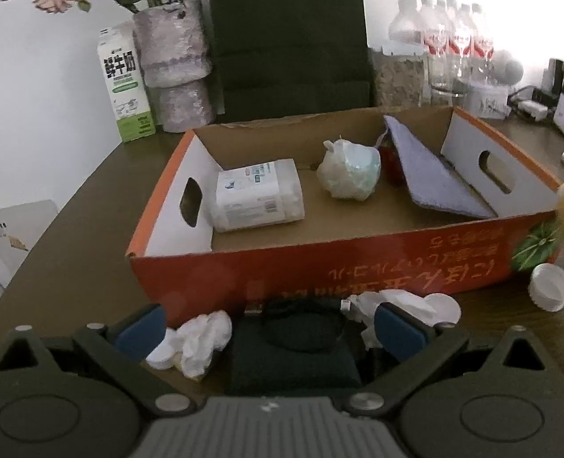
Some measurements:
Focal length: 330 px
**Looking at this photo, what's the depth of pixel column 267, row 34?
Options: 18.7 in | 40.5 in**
18.7 in

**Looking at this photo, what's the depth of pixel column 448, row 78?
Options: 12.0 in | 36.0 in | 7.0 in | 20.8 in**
20.8 in

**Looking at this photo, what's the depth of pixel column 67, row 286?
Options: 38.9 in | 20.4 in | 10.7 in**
10.7 in

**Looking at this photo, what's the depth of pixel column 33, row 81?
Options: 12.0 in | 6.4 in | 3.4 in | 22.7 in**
22.7 in

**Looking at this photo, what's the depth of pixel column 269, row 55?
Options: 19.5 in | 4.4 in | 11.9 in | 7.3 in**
19.5 in

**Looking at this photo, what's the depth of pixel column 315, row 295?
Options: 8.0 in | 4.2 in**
8.0 in

